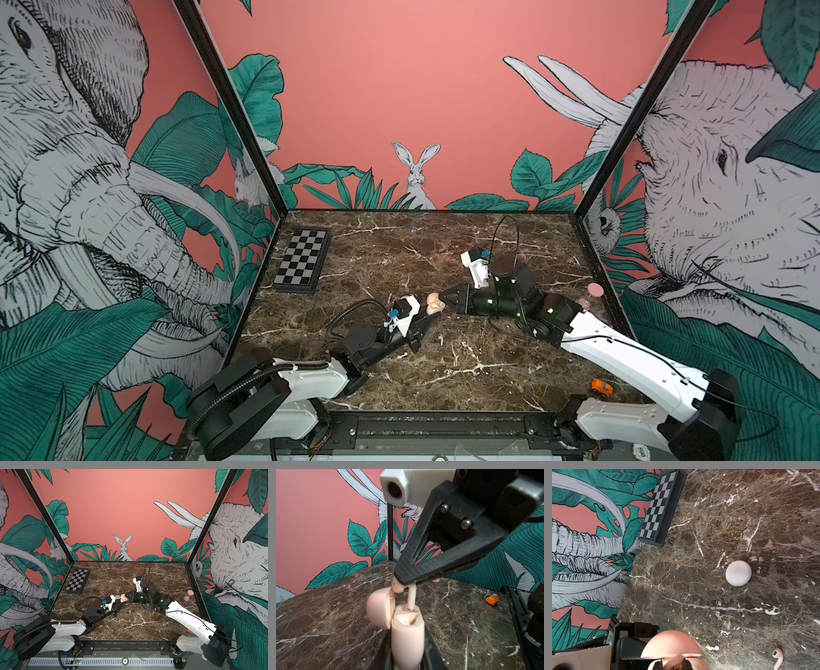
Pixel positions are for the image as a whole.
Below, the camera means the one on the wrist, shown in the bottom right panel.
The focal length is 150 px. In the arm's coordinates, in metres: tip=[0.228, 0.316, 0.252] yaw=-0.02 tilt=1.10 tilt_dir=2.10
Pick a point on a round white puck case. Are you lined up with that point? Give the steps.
Round white puck case: at (738, 573)
Going straight down, the gripper lands at: (694, 665)
Error right in the picture ≈ -0.020 m, ignoring height (the point only appears right of the landing spot because of the viewpoint)
Error up in the picture ≈ 0.140 m
Picture right, in the arm's axes = (cos(yaw), sin(yaw)) = (cos(-0.02), sin(-0.02)) = (1.000, -0.020)
Picture up, in the arm's axes = (-sin(yaw), cos(yaw)) = (0.020, 1.000)
Move = error right · picture right + error up · picture up = -0.020 · (1.000, -0.020) + 0.140 · (0.020, 1.000) = (-0.017, 0.140) m
Goal = tip + move = (0.228, 0.316) + (-0.017, 0.140) = (0.211, 0.456) m
Length of the move = √((-0.017)² + 0.140²) = 0.141 m
Lined up (within 0.02 m)? 0.141 ≥ 0.02, so no
